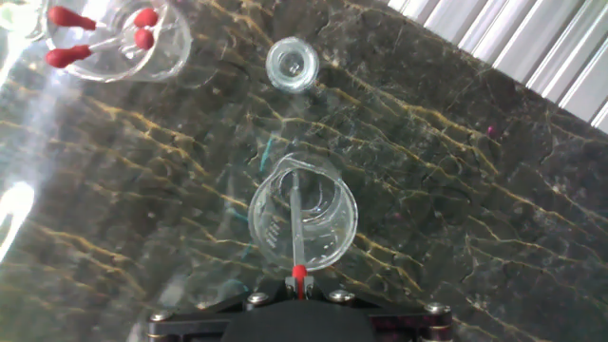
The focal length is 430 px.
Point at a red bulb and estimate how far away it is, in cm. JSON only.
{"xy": [144, 38], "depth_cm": 29.5}
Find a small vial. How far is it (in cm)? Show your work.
Location: (292, 60)
Edges: (280, 88), (304, 42)
Span in pixels = sqrt((304 - 280)^2 + (88 - 42)^2) = 52 px
True span: about 4.7 cm
Distance = focal length * true span / span in pixels = 430 * 4.7 / 52 = 38.9 cm
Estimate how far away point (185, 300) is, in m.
0.464
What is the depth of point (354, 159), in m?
0.436
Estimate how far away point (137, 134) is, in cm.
43.4
